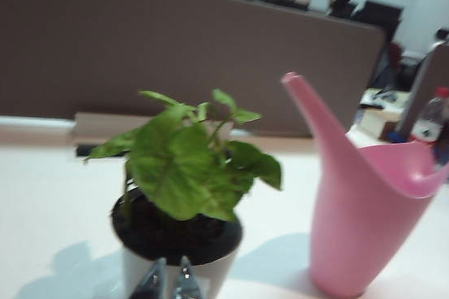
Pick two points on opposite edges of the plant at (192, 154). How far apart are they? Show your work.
True size ≈ 16.5 cm
Endpoints: (89, 154), (268, 154)
Size in the image = 268 - 89 = 179 px
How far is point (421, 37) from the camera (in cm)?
487.6
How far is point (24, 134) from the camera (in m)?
0.75
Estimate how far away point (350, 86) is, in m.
1.04
